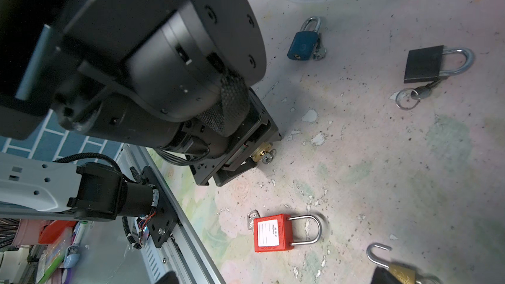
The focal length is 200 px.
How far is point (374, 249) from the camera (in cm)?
19.4
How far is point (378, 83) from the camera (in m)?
0.228
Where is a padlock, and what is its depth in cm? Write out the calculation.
Location: (272, 228)
Edge pixels: (253, 234), (321, 230)
Size in pixels = sqrt((321 - 253)^2 + (234 - 230)^2) = 68 px
Physical size: about 8.2 cm
Distance from the camera = focal length * physical size / size in pixels = 200 * 8.2 / 68 = 24.1 cm
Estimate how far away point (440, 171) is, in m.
0.179
